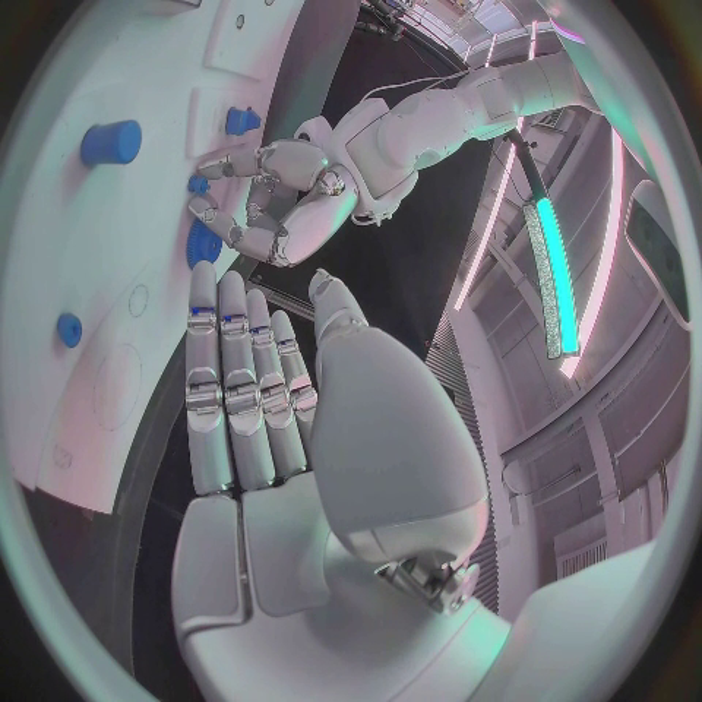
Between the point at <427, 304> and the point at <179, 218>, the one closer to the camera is the point at <179, 218>.
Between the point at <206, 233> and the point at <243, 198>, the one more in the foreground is the point at <206, 233>.
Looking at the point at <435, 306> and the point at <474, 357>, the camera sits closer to the point at <435, 306>.
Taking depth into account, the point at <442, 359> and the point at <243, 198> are 160.3 cm apart.
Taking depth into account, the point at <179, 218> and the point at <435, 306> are 111.0 cm apart.
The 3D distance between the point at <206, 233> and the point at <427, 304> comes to 104.2 cm.
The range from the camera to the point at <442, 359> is 150.3 cm.
